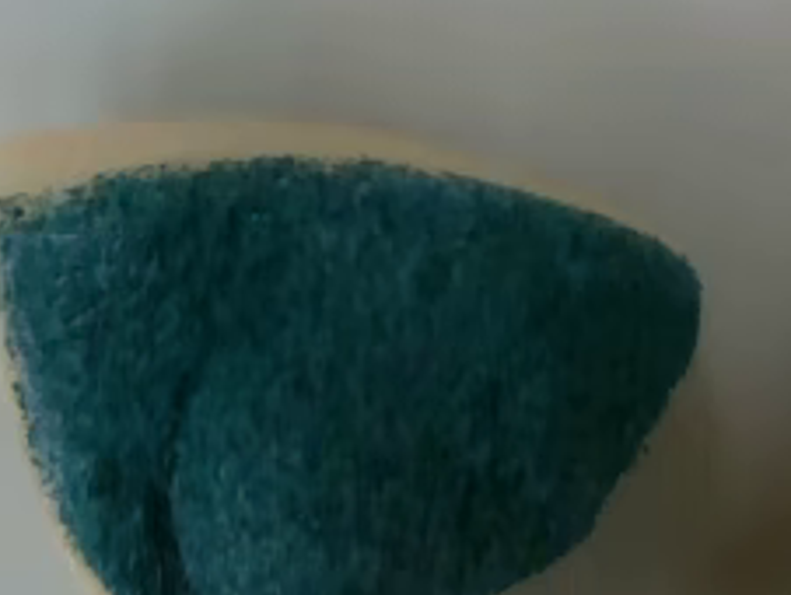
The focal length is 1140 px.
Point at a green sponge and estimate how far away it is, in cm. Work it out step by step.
Position in the image: (348, 355)
Opposite edges: (88, 564), (475, 184)
Apparent size = √((475 - 88)² + (564 - 184)²) = 542 px
Physical size ≈ 4.8 cm
Depth = focal length × physical size / apparent size = 1140 × 4.8 / 542 = 10.1 cm
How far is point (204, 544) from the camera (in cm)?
9.6
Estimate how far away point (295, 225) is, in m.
0.098
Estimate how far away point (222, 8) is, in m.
0.117
